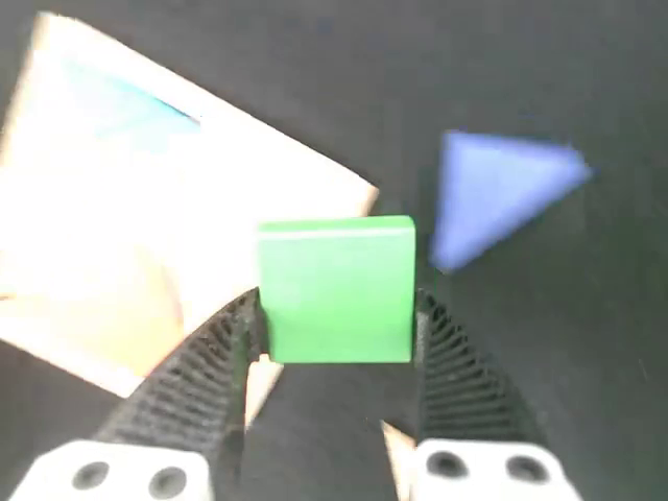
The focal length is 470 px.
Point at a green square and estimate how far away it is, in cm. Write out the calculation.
Position in the image: (336, 283)
Endpoints: (260, 290), (414, 289)
Apparent span = √((414 - 260)² + (290 - 289)²) = 154 px
Actual span ≈ 4.0 cm
Distance = focal length × actual span / apparent span = 470 × 4.0 / 154 = 12.2 cm
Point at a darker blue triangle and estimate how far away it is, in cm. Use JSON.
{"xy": [501, 188], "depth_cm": 17.3}
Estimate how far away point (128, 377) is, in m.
0.193
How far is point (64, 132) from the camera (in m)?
0.179
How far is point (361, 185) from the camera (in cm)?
18.0
